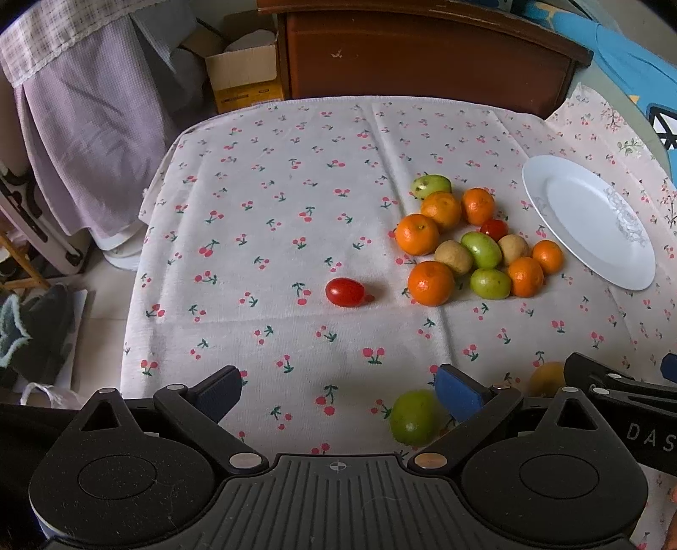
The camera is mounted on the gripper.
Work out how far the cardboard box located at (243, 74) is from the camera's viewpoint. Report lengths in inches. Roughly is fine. 17 in.
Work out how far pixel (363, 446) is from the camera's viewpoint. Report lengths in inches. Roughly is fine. 7 in.
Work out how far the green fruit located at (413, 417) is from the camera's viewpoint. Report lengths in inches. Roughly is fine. 6 in.
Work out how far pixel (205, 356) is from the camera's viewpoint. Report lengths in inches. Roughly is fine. 8 in.
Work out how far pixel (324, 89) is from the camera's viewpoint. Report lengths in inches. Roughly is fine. 15 in.
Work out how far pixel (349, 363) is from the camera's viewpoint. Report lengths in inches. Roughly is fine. 8 in.
